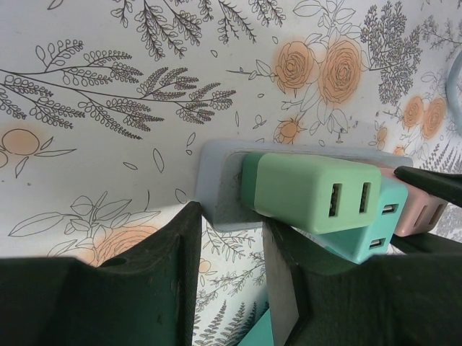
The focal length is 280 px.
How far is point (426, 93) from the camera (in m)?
0.247
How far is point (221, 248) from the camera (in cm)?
18.2
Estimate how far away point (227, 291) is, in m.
0.199
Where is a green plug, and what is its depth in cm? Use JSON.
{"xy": [321, 194], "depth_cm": 9.8}
